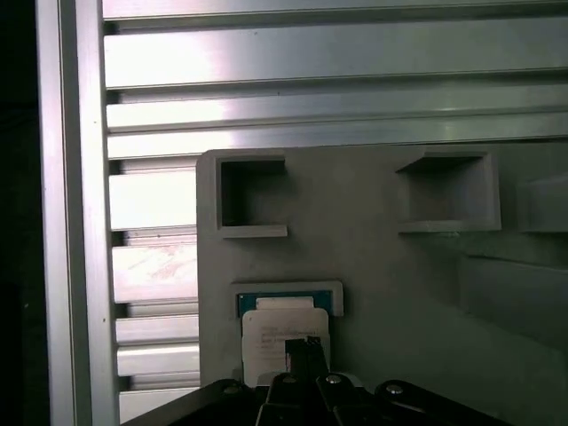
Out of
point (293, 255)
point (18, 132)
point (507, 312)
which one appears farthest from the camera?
point (18, 132)

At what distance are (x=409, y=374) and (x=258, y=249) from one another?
0.105 m

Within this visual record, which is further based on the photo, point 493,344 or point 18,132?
point 18,132

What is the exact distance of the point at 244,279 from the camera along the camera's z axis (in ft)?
0.619

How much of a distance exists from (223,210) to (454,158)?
0.107 m

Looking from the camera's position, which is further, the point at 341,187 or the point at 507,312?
the point at 341,187

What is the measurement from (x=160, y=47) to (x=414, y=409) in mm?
209

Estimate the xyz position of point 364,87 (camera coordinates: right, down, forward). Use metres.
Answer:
(0.047, -0.074, 0.201)

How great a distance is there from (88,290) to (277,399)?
0.141m

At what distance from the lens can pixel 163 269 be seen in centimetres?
19.5

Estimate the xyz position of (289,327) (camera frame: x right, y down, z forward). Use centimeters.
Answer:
(0.4, 5.5, 17.3)

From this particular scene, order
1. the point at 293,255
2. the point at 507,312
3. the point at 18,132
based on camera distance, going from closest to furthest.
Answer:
the point at 507,312, the point at 293,255, the point at 18,132

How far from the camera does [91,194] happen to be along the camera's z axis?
19.5 centimetres

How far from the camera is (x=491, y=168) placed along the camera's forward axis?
0.153 metres

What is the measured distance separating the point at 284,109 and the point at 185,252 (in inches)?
3.84

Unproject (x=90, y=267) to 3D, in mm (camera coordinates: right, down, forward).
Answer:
(-106, 28, 193)

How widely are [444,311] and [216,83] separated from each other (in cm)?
17.8

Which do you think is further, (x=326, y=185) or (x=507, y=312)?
(x=326, y=185)

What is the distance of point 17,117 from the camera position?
1.017 m

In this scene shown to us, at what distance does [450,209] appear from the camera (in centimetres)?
18.7

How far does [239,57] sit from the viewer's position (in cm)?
19.9

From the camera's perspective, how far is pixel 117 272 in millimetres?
194

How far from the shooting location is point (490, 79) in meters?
0.202
